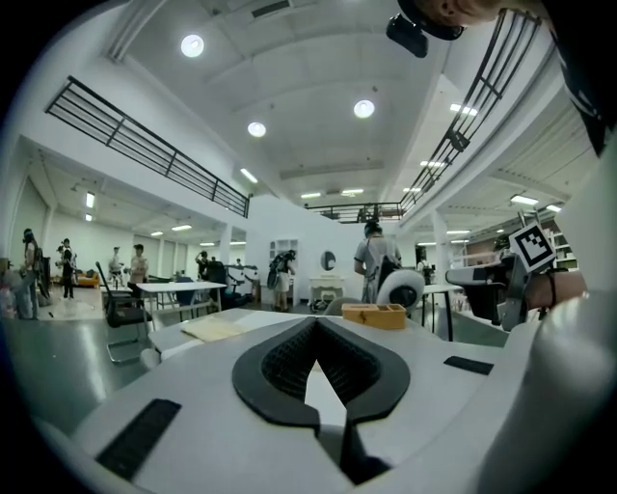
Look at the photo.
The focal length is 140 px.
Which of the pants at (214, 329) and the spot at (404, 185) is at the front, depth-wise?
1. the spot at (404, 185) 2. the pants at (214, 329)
2. the pants at (214, 329)
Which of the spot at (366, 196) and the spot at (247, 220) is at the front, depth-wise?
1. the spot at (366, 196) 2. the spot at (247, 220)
2. the spot at (247, 220)
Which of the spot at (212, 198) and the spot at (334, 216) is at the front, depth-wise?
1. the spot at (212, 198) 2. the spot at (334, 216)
1. the spot at (212, 198)
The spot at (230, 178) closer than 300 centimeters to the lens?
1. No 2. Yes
1. No
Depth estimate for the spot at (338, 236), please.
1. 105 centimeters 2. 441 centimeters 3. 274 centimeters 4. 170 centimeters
2. 441 centimeters
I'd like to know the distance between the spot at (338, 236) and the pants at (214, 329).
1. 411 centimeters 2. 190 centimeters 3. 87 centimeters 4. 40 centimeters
1. 411 centimeters
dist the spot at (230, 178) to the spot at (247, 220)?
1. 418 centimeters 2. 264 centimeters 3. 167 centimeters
3. 167 centimeters
